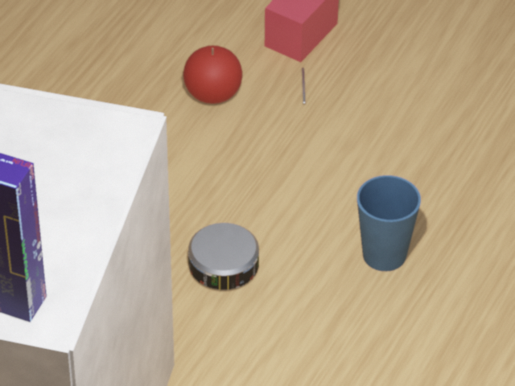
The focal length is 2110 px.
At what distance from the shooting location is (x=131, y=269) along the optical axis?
2115 mm

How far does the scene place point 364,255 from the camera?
2537mm

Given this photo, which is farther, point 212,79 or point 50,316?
point 212,79

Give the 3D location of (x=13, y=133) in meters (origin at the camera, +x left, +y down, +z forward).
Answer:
(0.246, -0.060, 2.126)

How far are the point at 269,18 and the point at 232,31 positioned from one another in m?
0.079

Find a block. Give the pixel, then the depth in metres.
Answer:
(298, 25), 2.746 metres

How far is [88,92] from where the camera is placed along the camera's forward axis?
274.7 cm

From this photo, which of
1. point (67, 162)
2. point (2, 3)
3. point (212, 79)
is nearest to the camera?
point (67, 162)

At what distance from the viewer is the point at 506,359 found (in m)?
2.442

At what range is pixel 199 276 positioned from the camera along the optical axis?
2.505 m

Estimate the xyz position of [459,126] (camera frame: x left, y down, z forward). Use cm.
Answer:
(-26.0, -8.5, 270.9)

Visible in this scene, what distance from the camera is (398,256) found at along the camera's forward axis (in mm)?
2518

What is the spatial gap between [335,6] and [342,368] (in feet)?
1.944

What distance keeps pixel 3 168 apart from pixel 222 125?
2.913ft

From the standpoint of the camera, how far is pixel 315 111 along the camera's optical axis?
2.726 metres

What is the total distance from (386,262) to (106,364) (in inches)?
21.29

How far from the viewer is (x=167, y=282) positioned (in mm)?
2308

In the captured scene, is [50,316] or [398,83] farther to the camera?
[398,83]
